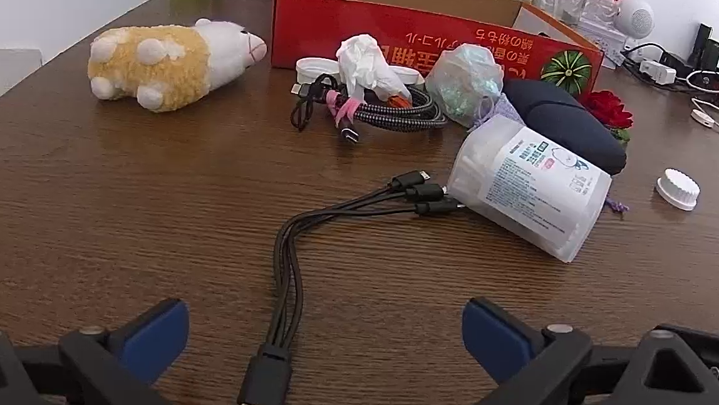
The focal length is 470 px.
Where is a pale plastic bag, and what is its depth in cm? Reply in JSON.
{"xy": [463, 78], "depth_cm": 33.7}
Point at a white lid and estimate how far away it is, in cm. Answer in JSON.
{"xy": [676, 188], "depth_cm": 30.4}
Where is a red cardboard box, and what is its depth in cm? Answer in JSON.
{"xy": [415, 21], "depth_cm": 38.7}
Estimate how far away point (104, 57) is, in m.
0.305
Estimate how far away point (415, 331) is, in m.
0.189
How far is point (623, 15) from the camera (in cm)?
69.3
